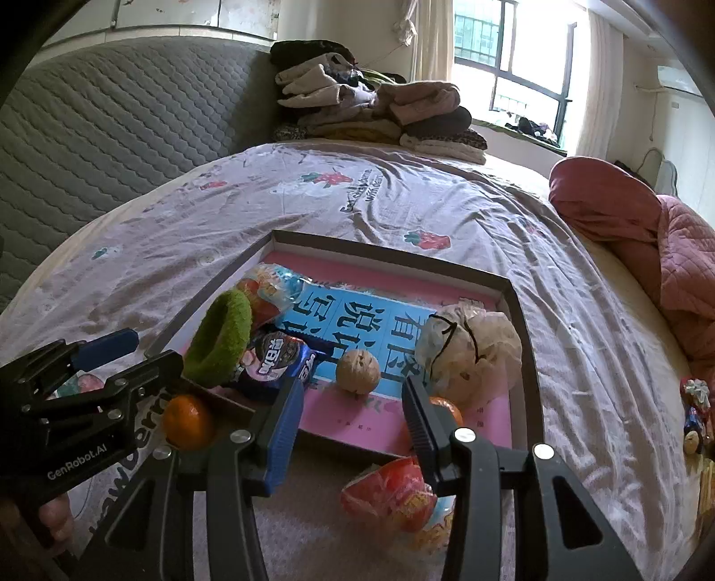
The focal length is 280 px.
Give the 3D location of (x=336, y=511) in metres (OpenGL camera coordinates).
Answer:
(-0.011, -0.121, -0.134)

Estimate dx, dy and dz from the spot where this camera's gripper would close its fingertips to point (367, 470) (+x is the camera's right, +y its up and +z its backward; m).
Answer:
(0.006, -0.048, -0.002)

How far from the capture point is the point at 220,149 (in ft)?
2.703

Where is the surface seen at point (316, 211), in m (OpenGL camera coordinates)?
(-0.065, 0.169, -0.433)

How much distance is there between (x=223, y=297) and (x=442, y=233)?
349mm

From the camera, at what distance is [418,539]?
9.1 centimetres

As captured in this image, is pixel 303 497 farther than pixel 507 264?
No

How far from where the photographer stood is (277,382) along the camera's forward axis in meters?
0.171

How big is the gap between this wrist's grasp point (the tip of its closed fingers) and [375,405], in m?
0.074

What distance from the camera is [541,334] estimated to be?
10.35 inches

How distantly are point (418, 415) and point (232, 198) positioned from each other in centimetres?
53.3

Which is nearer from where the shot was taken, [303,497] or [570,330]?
[303,497]

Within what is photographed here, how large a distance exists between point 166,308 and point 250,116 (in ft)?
3.622

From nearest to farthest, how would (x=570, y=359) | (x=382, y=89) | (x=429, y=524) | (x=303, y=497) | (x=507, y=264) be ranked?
(x=429, y=524)
(x=303, y=497)
(x=570, y=359)
(x=507, y=264)
(x=382, y=89)

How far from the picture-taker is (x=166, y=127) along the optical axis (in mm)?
562

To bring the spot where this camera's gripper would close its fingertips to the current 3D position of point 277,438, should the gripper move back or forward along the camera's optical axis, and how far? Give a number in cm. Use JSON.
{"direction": "back", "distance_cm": 5.1}

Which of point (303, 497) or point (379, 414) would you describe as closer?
point (303, 497)

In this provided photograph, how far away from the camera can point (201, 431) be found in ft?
0.492

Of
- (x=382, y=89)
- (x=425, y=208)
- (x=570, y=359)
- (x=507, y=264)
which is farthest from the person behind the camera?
(x=382, y=89)

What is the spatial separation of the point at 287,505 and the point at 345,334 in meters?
0.152

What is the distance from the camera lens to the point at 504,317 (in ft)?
0.627

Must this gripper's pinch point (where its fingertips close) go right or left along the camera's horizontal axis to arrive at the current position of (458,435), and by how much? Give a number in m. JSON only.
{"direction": "right", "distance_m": 0.031}

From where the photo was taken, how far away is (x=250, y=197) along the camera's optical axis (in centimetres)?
47.0

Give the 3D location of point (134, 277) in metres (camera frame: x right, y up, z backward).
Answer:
(-0.302, 0.049, -0.285)

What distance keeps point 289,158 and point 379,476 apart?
0.790 meters

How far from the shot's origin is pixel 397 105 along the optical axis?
3.011 ft

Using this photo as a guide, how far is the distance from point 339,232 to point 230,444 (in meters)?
0.363
